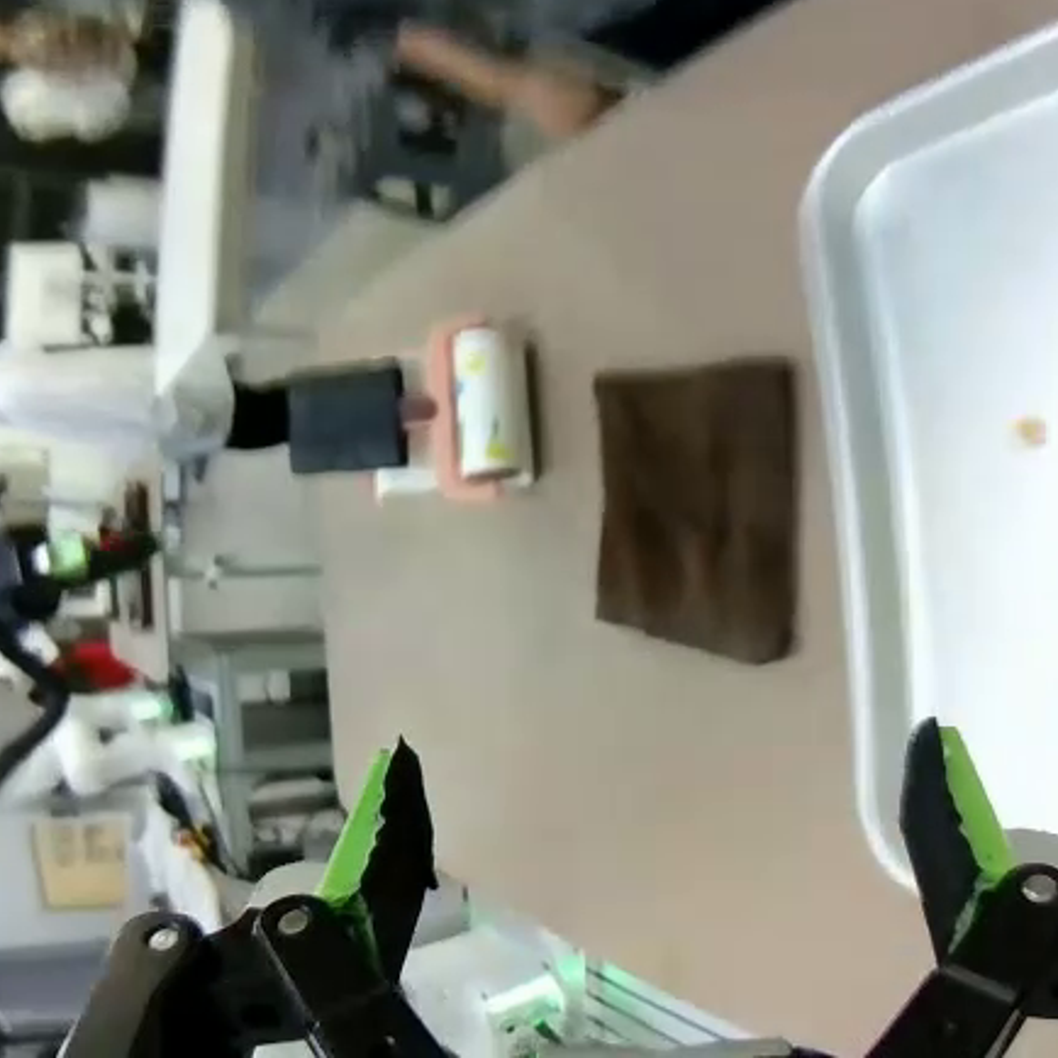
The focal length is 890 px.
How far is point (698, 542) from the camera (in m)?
0.479
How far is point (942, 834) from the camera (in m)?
0.106
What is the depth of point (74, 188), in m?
5.703
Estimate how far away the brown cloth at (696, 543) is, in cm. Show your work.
True size ≈ 15.5 cm
Endpoints: (695, 369), (698, 647)
Apparent size = √((698 − 695)² + (647 − 369)²) = 278 px
Depth = focal length × true size ÷ apparent size = 890 × 15.5 ÷ 278 = 49.6 cm
